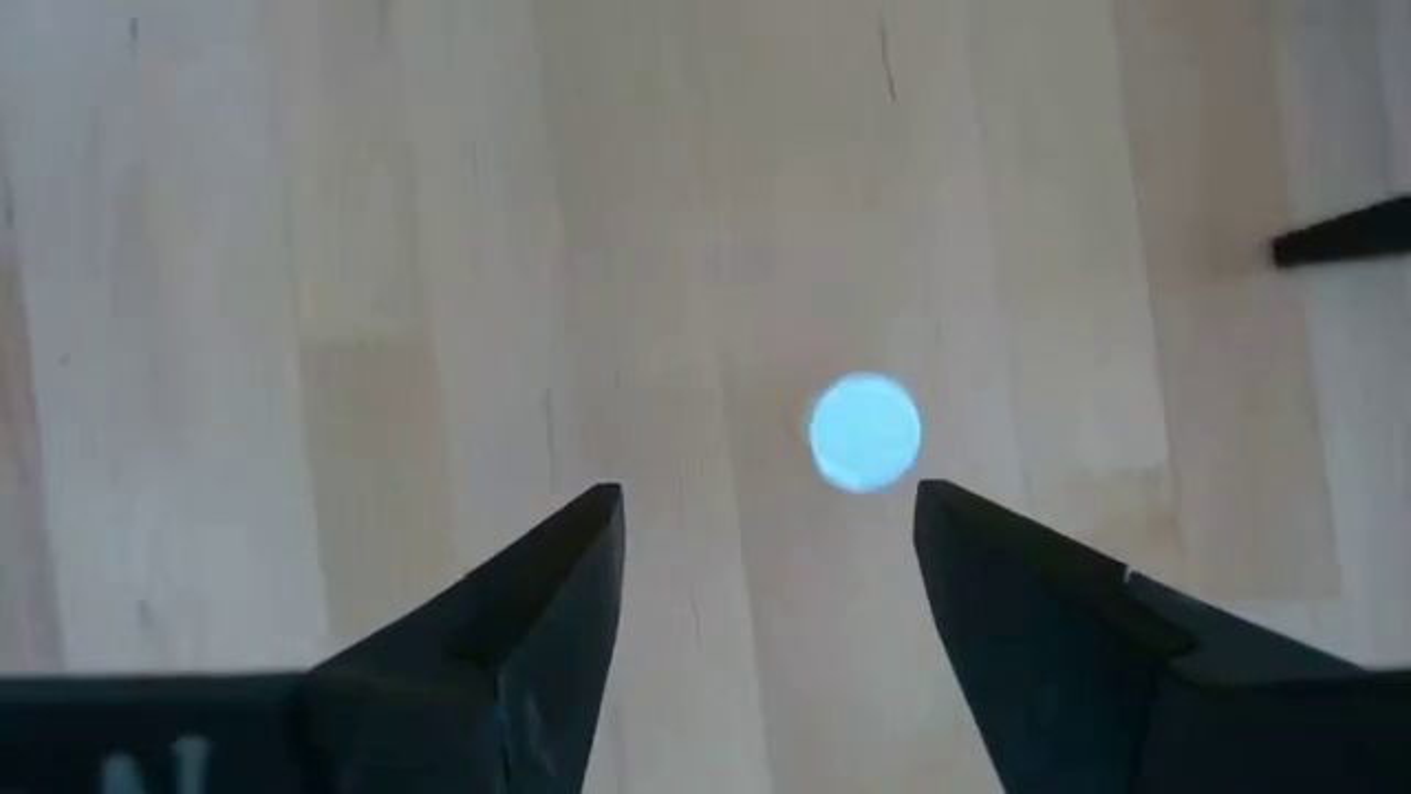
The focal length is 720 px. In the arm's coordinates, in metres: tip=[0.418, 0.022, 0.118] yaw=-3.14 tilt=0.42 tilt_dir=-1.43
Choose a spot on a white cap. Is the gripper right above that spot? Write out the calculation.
White cap: pixel (867, 431)
Spot straight below the gripper: (759, 468)
Offset right in the picture ≈ 0.024 m
Offset up in the picture ≈ 0.013 m
Picture right, in the arm's axes = (cos(yaw), sin(yaw)) = (cos(-3.14), sin(-3.14)) = (-1.000, -0.002)
Picture up, in the arm's axes = (-sin(yaw), cos(yaw)) = (0.002, -1.000)
Move = offset right * picture right + offset up * picture up = 0.024 * (-1.000, -0.002) + 0.013 * (0.002, -1.000) = (-0.024, -0.013) m
New position = tip + move = (0.418, 0.022) + (-0.024, -0.013) = (0.394, 0.009) m
Distance to move = sqrt((-0.024)^2 + (-0.013)^2) = 0.027 m
Lined up (within 0.02 m)? 0.027 >= 0.02, so no
